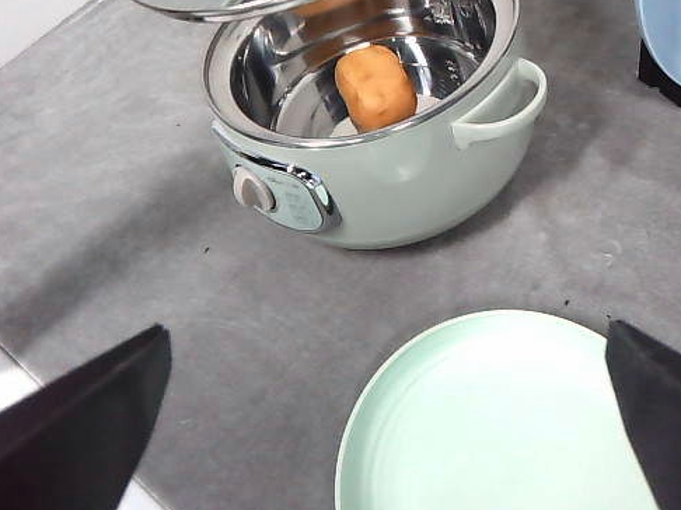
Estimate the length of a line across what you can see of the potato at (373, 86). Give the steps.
Actual span ~ 5.4 cm
Endpoints: (343, 99), (406, 73)
Span in the image = sqrt((406 - 343)**2 + (99 - 73)**2) = 68 px
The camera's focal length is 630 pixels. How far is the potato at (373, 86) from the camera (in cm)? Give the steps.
Depth = focal length * actual span / span in the image = 630 * 5.4 / 68 = 50.0 cm
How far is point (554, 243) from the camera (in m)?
0.469
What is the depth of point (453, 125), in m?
0.402
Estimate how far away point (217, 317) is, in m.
0.496
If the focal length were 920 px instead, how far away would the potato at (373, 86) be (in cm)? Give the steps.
Depth = focal length * actual span / span in the image = 920 * 5.4 / 68 = 73.1 cm
